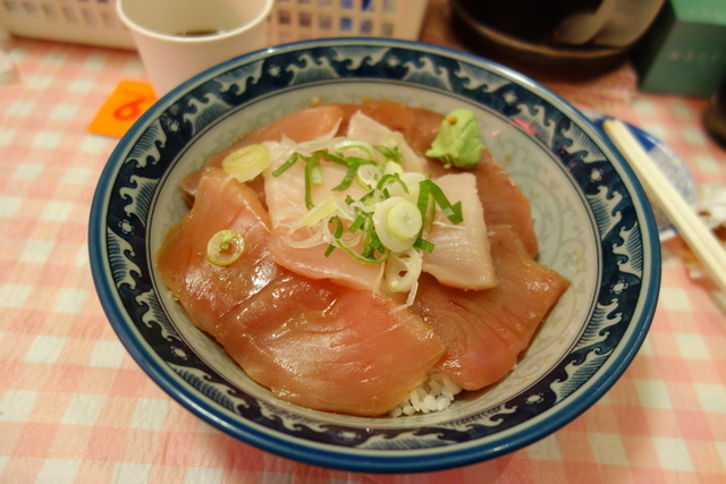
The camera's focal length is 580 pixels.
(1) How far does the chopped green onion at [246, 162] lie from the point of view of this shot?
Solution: 21.9 centimeters
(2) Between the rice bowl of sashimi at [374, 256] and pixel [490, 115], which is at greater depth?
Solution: pixel [490, 115]
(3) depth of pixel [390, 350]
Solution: 18.3 centimeters
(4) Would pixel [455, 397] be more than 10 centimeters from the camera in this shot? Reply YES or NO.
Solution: YES
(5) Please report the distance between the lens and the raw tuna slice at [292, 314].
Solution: 19.3 centimeters
